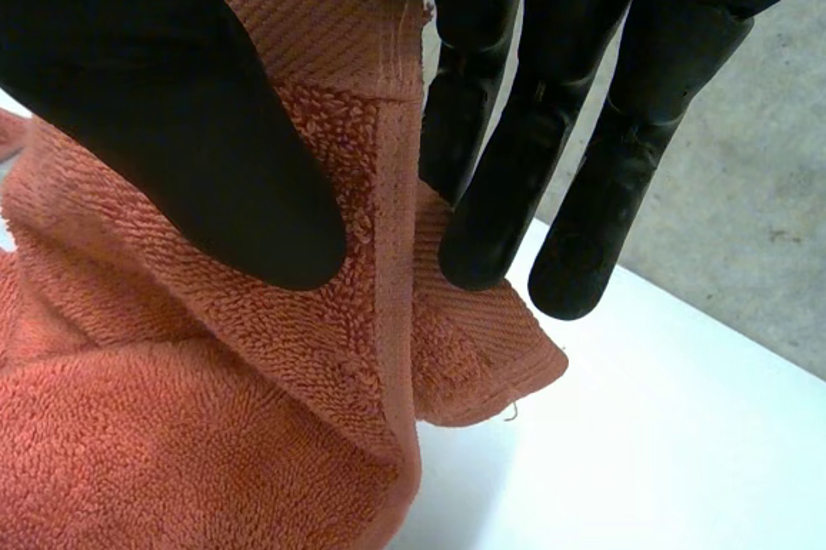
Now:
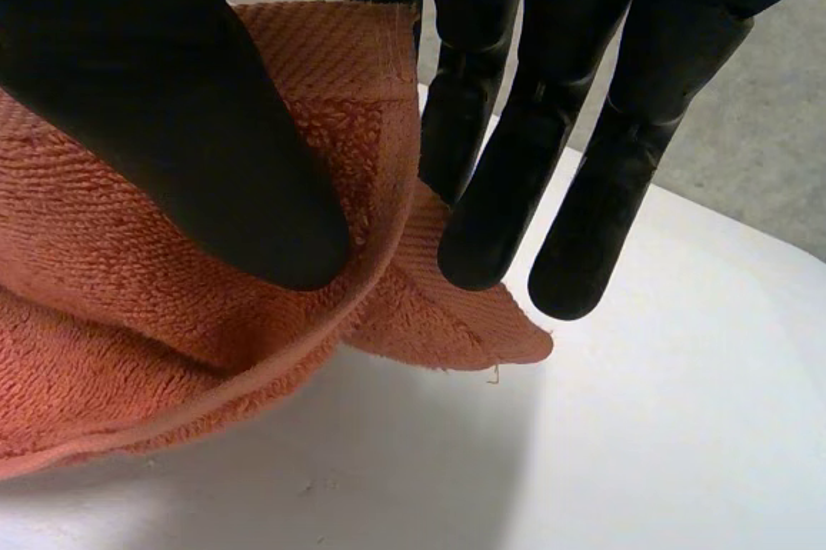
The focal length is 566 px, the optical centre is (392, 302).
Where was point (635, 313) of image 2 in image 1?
[737, 497]
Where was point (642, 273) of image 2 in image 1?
[741, 448]
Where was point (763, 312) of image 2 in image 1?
out of view
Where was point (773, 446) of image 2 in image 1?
out of view
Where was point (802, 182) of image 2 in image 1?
out of view
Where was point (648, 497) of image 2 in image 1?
out of view
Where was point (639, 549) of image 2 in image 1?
out of view
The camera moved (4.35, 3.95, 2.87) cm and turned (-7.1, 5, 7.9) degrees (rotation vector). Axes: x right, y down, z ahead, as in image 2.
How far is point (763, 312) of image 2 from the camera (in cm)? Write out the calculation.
Match in image 1: out of view, so can't triangulate
Estimated depth ≈ 39.6 cm
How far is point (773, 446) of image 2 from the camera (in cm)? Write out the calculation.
Match in image 1: out of view, so can't triangulate
Estimated depth ≈ 25.7 cm
